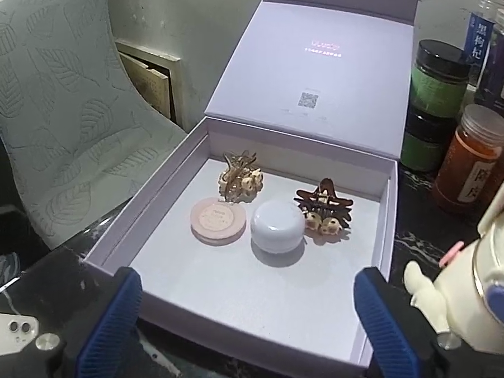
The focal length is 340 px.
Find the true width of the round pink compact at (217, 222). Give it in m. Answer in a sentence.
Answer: Width-wise, the round pink compact at (217, 222) comes in at 0.056 m.
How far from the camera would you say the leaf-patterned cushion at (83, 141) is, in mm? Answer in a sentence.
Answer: Measured from the camera, the leaf-patterned cushion at (83, 141) is 807 mm away.
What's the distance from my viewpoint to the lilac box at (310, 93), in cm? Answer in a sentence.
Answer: Relative to the camera, the lilac box at (310, 93) sits at a depth of 37.8 cm.
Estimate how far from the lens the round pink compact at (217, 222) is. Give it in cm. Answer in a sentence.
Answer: In this image, the depth of the round pink compact at (217, 222) is roughly 33.4 cm.
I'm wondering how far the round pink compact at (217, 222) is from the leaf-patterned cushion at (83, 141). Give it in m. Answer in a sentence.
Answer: The segment joining the leaf-patterned cushion at (83, 141) and the round pink compact at (217, 222) has a length of 0.628 m.
